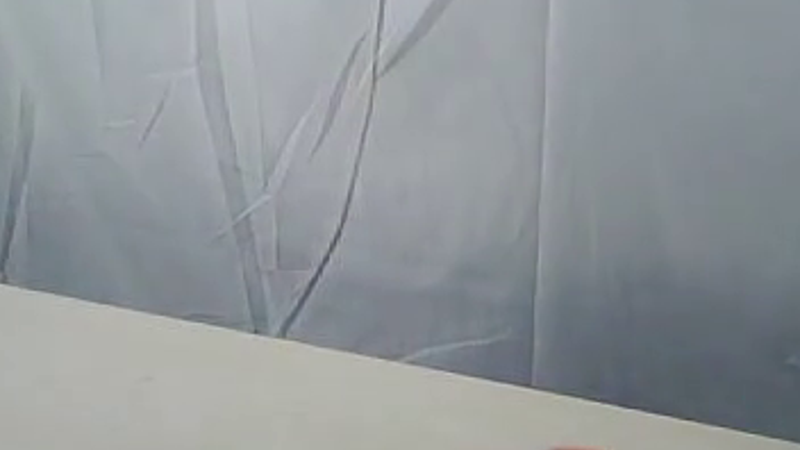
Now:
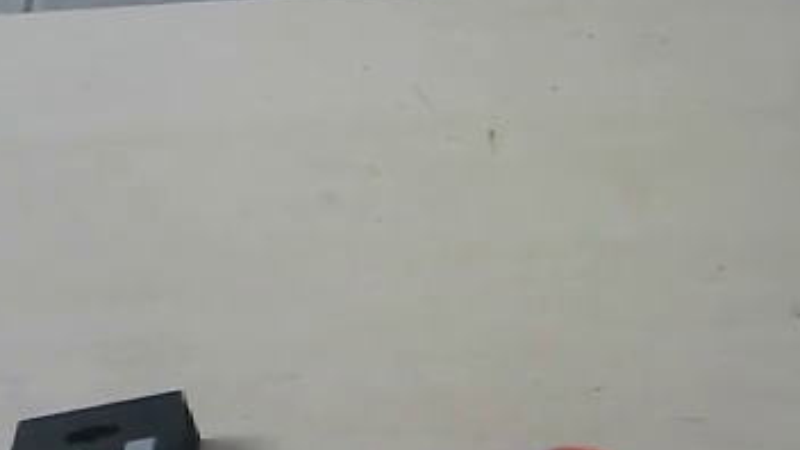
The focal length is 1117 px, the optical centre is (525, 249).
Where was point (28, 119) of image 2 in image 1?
out of view
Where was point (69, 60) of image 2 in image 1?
[331, 401]
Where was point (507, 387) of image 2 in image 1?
out of view
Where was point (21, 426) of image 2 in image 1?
out of view
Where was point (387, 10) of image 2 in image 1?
[595, 424]
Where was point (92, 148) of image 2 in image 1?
out of view
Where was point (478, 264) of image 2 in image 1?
out of view
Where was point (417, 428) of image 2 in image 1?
out of view
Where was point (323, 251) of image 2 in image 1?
out of view
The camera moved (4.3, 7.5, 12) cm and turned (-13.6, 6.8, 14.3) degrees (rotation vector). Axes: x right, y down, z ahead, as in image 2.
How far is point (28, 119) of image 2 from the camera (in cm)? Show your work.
Match in image 1: out of view, so can't triangulate
Depth ≈ 60.0 cm
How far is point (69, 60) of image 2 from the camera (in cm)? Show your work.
Match in image 1: (331, 401)
Lens distortion: small
With the camera's turn undone = (331, 401) rotated by (13.6, -6.8, -14.3) degrees = (206, 198)
Shift in y = 198 − 60 = 138 px
Pixels from centre = 198 − 249 = -51 px
Depth = (focal length × move down − pixels from centre × move ahead) / shift = (1117 × 7.5 − (-51) × 12) / 138 = (8377.5 − (-612)) / 138 = 8989.5 / 138 = 65.1 cm
